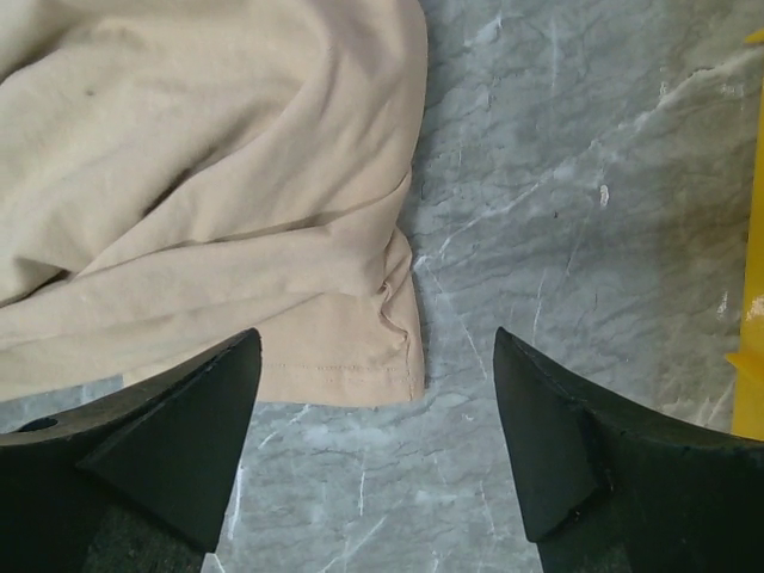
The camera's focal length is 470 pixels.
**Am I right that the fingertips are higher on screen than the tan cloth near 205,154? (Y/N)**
N.

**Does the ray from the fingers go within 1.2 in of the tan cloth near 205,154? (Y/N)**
N

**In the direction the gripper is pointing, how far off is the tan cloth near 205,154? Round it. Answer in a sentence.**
The approach depth from the fingertips to the tan cloth near 205,154 is about 0.09 m.

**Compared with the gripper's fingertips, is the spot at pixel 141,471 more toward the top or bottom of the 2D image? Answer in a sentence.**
The spot at pixel 141,471 is closer to the bottom edge than the gripper's fingertips.

